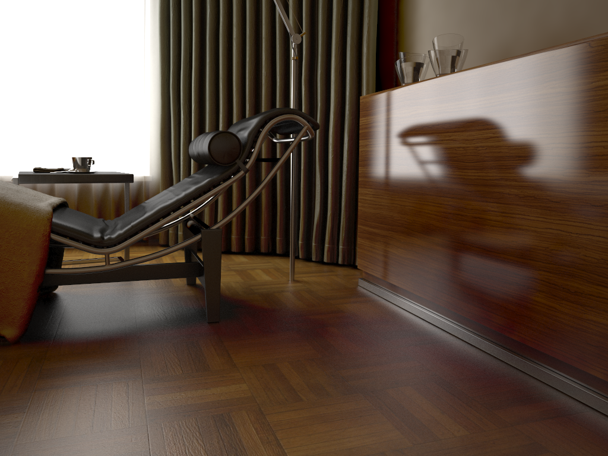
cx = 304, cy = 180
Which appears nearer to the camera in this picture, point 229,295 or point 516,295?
point 516,295

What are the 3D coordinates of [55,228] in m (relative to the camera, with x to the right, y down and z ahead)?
(-0.83, 0.16, 1.75)

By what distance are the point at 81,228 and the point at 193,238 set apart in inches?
15.1

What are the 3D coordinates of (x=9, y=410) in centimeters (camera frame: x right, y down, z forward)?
(-69, 54, 122)

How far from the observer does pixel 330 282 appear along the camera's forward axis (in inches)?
101

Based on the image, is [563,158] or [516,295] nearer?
[563,158]

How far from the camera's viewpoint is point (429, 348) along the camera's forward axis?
1.66 metres

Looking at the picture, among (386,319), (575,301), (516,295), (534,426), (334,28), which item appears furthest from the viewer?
(334,28)

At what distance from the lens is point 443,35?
80.0 inches

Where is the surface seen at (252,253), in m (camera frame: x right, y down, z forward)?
(-0.33, 0.46, 3.35)

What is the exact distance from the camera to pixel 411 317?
200 centimetres

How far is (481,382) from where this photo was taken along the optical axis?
1.42 metres

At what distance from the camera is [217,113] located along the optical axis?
3348 millimetres

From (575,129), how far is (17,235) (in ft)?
5.46

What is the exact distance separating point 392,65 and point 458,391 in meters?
2.08

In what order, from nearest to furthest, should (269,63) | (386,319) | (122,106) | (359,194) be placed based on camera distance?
(386,319) < (359,194) < (269,63) < (122,106)

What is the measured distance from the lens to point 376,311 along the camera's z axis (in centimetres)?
208

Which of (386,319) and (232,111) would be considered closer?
(386,319)

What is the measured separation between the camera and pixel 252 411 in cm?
123

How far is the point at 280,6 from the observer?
2508mm

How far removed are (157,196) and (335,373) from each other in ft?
3.93

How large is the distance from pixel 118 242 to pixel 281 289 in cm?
85

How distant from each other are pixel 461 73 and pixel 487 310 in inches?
30.2
